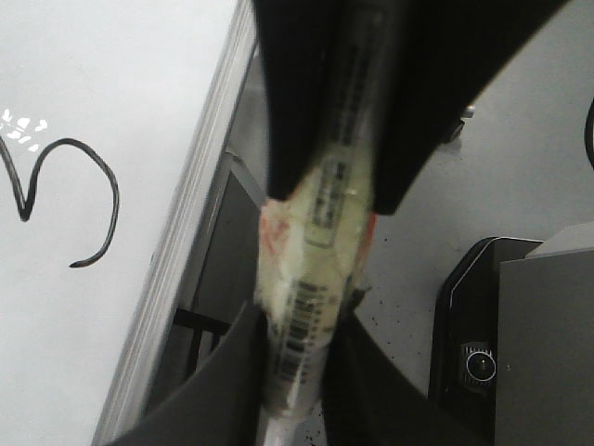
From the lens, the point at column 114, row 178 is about 23.3 cm away.
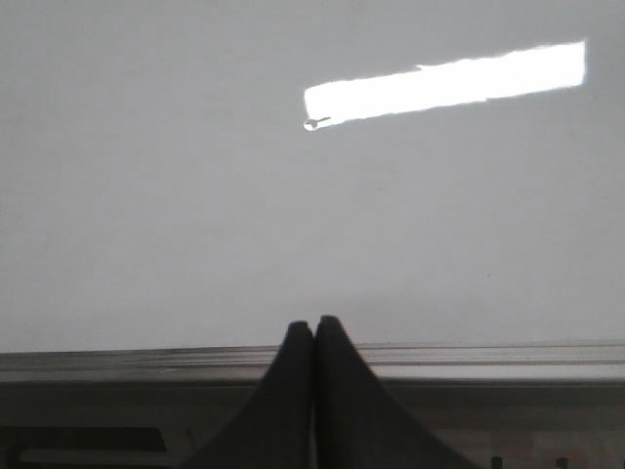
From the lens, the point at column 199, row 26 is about 32.1 cm away.
